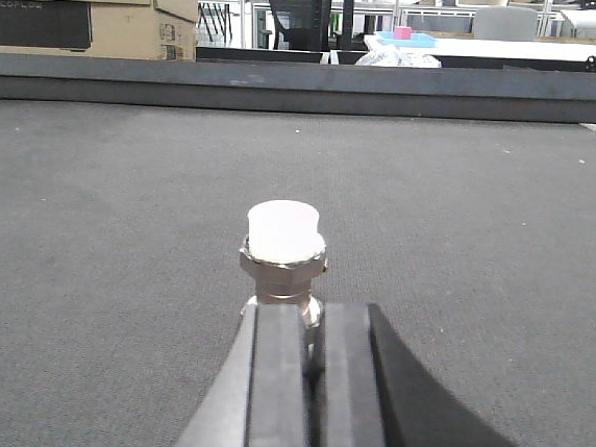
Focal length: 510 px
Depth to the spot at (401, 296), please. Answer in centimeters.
About 40.5 cm.
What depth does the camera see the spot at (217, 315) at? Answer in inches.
About 15.1 in.
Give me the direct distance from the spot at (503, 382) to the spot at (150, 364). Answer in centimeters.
About 21.9 cm.
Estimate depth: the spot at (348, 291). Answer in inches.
About 16.2 in.
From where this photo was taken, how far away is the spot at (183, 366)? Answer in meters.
About 0.335 m.
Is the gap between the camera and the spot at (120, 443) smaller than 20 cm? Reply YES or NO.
NO.
